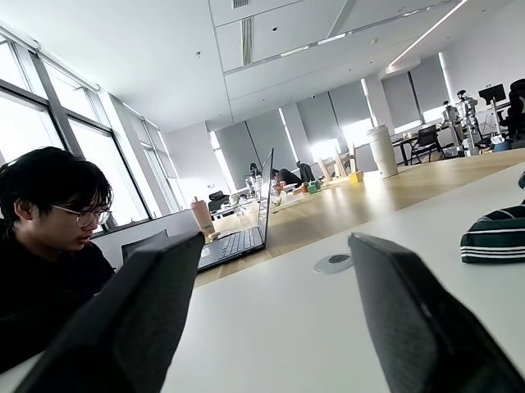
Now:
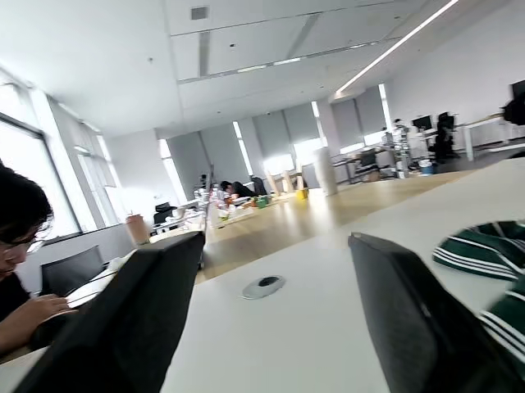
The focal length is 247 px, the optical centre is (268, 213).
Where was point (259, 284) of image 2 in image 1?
[330, 261]
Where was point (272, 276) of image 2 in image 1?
[341, 254]
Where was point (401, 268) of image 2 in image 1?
on the gripper
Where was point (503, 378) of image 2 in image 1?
on the gripper
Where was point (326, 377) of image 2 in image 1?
hidden
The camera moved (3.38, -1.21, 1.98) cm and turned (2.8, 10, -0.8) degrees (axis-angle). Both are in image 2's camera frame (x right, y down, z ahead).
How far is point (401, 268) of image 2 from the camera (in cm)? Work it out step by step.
Same point in image 1: it moves with the camera, so can't triangulate
Depth by eye ≈ 5.9 cm
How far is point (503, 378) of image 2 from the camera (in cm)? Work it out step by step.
Same point in image 1: it moves with the camera, so can't triangulate
Depth by eye ≈ 3.9 cm
